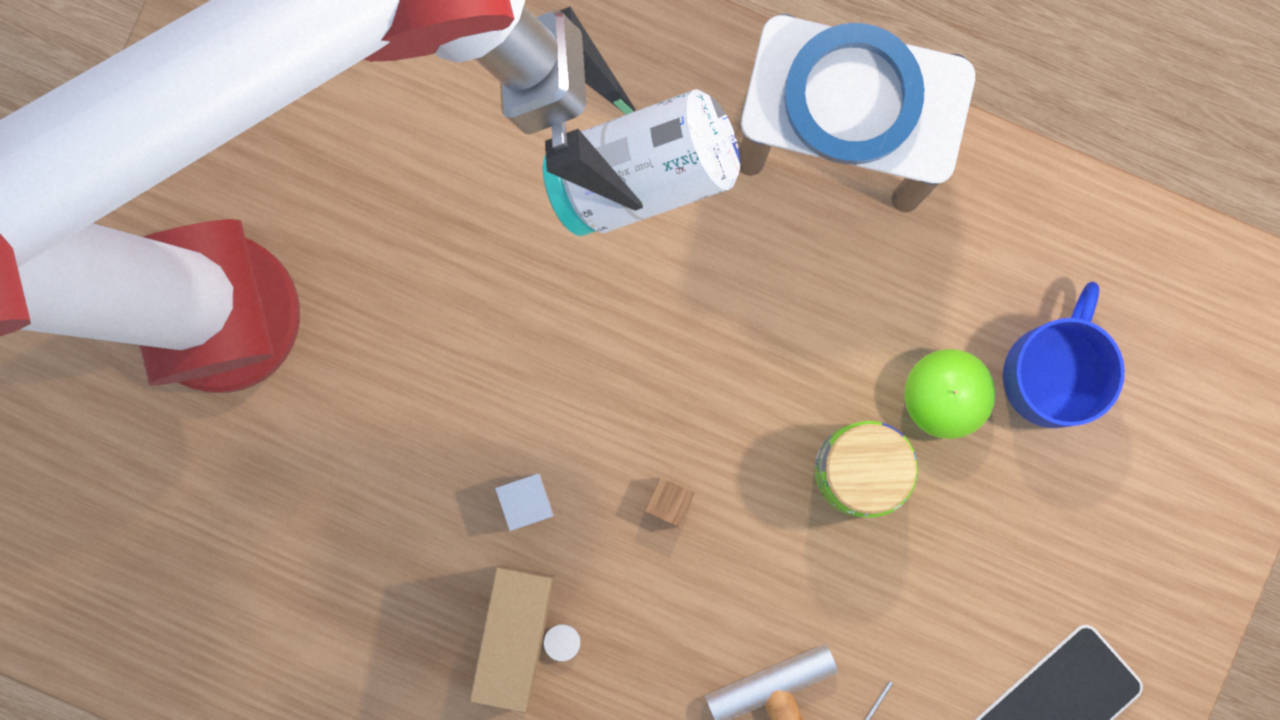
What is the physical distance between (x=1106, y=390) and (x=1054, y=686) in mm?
251

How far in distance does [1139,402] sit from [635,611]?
1.509 feet

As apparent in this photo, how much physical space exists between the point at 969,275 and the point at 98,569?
30.49 inches

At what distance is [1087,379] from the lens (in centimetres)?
225.3

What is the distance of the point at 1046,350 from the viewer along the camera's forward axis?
225.4 centimetres

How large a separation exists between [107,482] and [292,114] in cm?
34.8

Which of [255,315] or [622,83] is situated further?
[622,83]

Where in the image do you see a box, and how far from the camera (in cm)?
(512, 638), 215.4 cm

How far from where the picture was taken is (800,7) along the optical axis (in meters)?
3.050

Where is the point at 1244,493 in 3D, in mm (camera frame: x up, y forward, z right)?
(-112, 2253, 509)

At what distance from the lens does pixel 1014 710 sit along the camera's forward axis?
7.333 ft

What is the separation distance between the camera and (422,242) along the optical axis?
2.263 meters

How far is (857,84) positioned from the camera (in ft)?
6.781

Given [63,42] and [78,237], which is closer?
[78,237]

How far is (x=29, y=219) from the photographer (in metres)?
1.505

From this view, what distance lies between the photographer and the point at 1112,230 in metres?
2.264

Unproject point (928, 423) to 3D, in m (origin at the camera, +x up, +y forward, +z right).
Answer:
(-0.052, 2.202, 0.238)

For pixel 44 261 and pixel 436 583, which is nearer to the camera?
pixel 44 261
